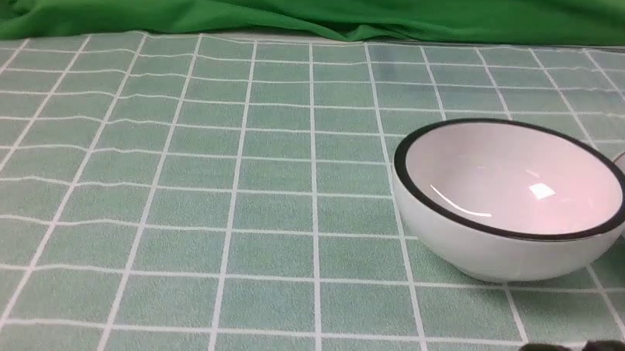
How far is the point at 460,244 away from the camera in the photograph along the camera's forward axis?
308mm

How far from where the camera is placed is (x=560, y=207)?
14.01 inches

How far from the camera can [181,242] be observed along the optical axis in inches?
14.29

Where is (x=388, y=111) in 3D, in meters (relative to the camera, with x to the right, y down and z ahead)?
(0.055, -0.046, 0.512)

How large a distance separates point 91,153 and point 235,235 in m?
0.126

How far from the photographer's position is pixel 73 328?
305 mm

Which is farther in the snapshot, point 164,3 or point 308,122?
point 164,3

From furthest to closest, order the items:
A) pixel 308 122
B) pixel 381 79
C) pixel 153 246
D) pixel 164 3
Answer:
1. pixel 164 3
2. pixel 381 79
3. pixel 308 122
4. pixel 153 246

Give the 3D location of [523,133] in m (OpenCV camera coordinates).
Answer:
(0.114, -0.023, 0.385)

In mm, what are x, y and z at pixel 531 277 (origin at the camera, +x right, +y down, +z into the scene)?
(98, 46, 314)

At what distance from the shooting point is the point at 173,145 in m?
0.450

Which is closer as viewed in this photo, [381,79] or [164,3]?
[381,79]

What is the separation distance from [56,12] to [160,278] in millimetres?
334

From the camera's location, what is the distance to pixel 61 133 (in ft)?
1.496

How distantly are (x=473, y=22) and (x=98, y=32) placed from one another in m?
0.323

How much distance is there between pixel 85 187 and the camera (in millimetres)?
402

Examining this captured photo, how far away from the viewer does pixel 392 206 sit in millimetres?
405

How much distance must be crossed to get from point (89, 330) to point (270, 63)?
31.7 centimetres

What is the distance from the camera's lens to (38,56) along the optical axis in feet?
1.832

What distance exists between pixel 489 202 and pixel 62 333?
0.721ft

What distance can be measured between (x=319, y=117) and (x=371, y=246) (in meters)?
0.151

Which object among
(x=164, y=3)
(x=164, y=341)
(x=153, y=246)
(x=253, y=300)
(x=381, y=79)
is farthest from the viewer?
(x=164, y=3)

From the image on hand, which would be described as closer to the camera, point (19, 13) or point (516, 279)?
point (516, 279)
